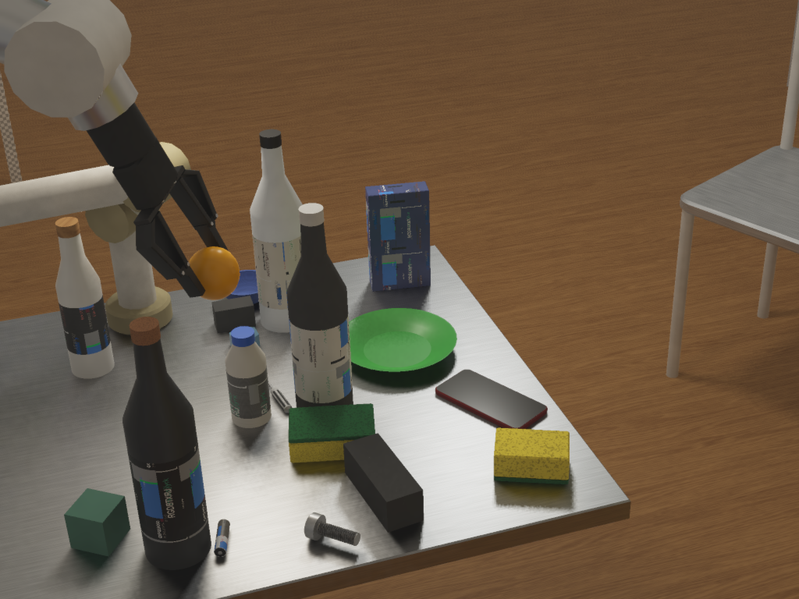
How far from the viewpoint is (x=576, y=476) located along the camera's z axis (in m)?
1.510

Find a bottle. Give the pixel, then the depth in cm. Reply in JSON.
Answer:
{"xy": [247, 380], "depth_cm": 158.0}

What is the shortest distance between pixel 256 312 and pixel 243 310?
0.191 ft

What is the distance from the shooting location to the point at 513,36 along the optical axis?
509.9cm

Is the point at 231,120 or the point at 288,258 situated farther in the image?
the point at 231,120

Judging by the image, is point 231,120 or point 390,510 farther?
point 231,120

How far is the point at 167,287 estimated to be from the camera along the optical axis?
3.332 metres

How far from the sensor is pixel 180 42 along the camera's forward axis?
5.150m

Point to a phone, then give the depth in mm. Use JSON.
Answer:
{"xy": [491, 400], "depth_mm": 1642}

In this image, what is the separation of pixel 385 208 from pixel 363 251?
162.9cm

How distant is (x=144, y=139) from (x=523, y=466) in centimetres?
59.2

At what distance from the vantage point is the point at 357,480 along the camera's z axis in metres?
1.489

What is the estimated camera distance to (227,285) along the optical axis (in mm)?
1401

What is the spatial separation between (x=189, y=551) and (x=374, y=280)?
0.647 metres

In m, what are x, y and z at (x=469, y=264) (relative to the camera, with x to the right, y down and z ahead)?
(0.193, -0.096, 3.396)

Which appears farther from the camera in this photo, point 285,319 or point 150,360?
point 285,319

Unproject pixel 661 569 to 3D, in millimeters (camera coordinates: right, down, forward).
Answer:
(495, 511, 2330)

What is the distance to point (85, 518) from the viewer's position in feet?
4.564

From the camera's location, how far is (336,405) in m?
1.591
